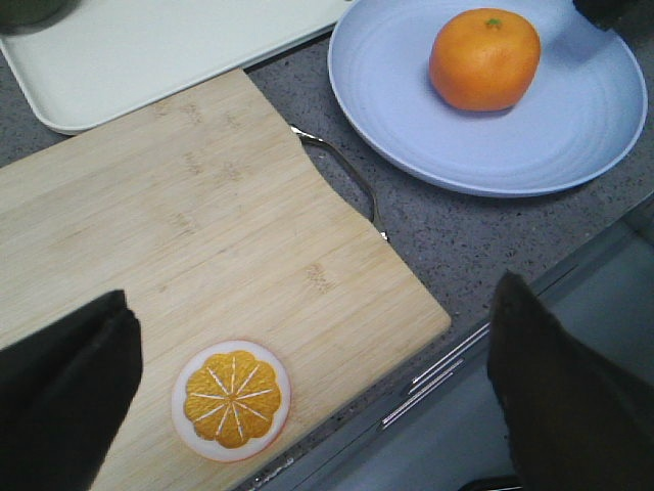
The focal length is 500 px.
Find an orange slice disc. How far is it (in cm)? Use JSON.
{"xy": [232, 391], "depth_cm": 25.0}
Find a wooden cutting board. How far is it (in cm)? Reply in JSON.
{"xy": [191, 205], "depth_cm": 31.0}
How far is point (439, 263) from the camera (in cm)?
31.2
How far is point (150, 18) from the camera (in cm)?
41.9
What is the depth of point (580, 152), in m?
0.350
